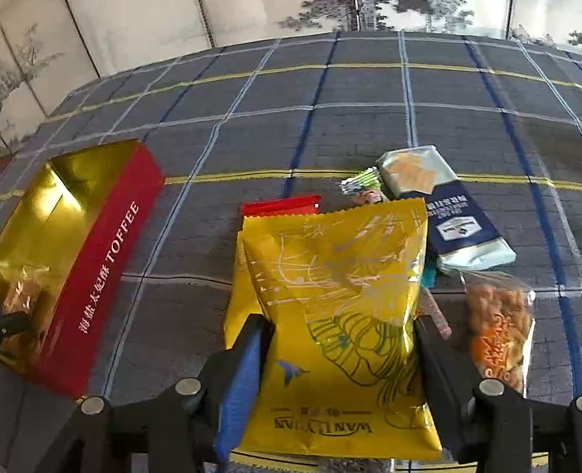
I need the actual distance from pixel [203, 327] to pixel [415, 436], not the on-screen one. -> approx 16.2cm
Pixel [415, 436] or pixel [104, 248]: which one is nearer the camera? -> Going with pixel [415, 436].
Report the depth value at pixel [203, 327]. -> 21.7cm from the camera.
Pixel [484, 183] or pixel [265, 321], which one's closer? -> Pixel [265, 321].
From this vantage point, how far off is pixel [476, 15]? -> 75.5cm or so.
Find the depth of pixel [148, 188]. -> I'd estimate 30.0cm.
